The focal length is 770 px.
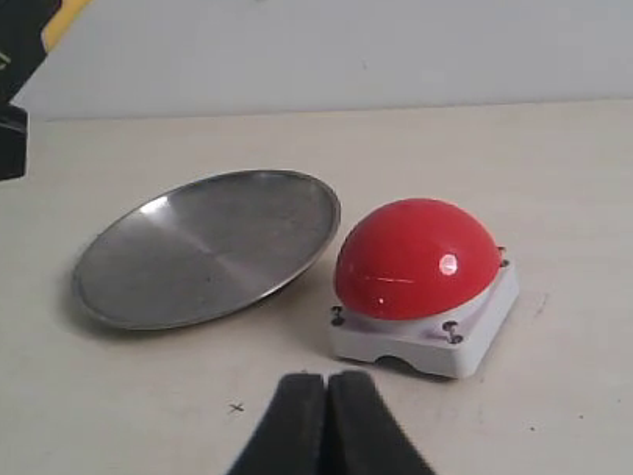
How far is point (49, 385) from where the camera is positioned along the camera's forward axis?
49.4 cm

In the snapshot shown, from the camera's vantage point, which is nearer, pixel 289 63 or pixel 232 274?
pixel 232 274

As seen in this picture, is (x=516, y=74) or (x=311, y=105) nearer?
(x=516, y=74)

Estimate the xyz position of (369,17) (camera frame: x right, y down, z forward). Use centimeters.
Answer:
(4.9, -20.2, 70.5)

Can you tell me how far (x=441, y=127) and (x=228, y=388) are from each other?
34.1 centimetres

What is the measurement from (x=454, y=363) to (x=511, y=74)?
1.211 ft

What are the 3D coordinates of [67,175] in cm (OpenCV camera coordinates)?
(-25.4, -6.3, 78.9)

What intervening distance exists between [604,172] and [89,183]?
1.556 feet

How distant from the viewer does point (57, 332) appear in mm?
545

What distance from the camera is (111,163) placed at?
2.598 ft

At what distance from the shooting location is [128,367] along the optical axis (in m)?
0.491

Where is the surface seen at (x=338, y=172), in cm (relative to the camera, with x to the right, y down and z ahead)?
(1.9, -5.6, 65.8)

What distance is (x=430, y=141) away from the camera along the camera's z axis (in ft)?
2.185

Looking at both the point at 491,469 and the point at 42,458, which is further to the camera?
the point at 42,458

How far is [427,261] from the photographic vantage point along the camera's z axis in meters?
0.397

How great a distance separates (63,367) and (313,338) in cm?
16.8

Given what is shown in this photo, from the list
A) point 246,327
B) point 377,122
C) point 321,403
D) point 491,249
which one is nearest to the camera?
point 321,403

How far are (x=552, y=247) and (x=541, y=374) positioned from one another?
0.117m

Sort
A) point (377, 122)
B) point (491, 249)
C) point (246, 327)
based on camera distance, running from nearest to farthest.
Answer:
point (491, 249), point (246, 327), point (377, 122)

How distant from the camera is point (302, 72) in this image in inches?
30.28

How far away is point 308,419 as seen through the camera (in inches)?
3.91

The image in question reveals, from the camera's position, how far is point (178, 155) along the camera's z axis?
30.22 inches

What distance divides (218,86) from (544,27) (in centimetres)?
34.7
